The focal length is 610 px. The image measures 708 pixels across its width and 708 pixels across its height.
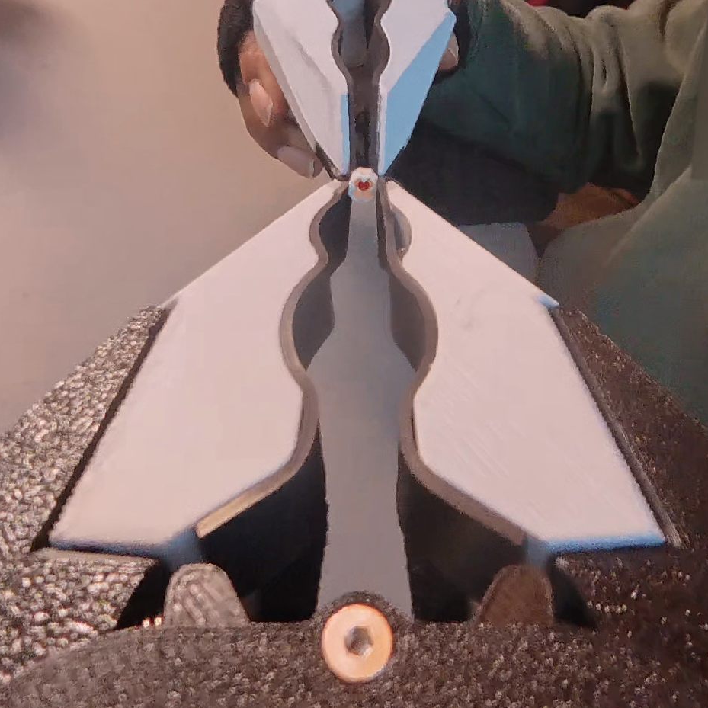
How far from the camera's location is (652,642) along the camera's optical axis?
2.37 inches

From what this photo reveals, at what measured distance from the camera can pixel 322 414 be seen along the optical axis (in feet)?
0.81

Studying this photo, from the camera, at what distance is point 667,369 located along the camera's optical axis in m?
0.28

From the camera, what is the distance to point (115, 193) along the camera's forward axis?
271 millimetres

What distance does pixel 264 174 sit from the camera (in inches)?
12.89

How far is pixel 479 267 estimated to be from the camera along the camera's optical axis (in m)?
0.10

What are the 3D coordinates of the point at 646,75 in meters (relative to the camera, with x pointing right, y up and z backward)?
(0.185, 0.178, -0.356)

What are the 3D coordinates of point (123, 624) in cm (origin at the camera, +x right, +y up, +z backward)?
(-2.1, -2.4, -6.3)

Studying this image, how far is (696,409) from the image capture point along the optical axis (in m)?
0.26

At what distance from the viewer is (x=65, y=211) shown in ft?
0.83

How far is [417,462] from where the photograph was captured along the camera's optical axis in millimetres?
76
